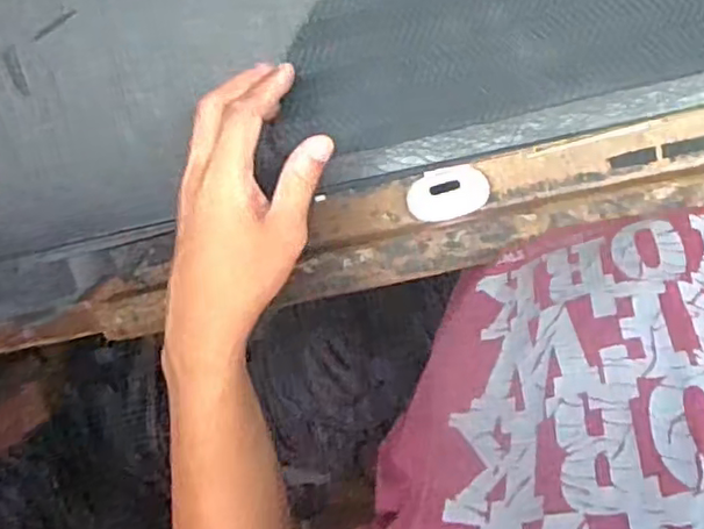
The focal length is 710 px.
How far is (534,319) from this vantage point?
0.403 meters

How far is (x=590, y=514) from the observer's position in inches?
10.99

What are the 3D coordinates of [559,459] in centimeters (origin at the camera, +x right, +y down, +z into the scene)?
(9.0, 8.3, 31.1)

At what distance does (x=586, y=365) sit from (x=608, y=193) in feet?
0.672

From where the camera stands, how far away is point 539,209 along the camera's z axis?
529mm

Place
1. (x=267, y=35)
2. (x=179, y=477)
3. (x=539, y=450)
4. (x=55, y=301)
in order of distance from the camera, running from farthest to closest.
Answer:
(x=55, y=301) → (x=267, y=35) → (x=179, y=477) → (x=539, y=450)

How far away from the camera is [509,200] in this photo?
0.563 m

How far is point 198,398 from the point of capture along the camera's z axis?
0.432 meters

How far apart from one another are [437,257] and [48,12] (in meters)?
0.340

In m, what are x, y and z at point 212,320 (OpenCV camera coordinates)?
(-0.075, 0.029, 0.425)

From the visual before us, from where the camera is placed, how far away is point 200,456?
0.441 metres

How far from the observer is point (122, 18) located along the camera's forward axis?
53.5 centimetres

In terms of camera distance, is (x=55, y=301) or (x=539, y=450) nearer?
(x=539, y=450)

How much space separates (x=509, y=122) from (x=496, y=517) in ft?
0.947

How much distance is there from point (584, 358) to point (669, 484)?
0.291 feet

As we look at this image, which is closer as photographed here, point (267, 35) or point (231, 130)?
point (231, 130)

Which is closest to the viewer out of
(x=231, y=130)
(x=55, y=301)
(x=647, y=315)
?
(x=647, y=315)

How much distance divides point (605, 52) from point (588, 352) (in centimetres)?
22.6

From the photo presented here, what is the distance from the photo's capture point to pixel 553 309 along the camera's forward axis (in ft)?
1.310

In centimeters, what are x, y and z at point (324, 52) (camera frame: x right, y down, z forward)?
(-1.8, -14.9, 49.5)

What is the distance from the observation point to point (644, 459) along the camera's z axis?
0.291 metres

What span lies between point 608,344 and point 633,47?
0.225 meters

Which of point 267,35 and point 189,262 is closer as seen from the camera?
point 189,262
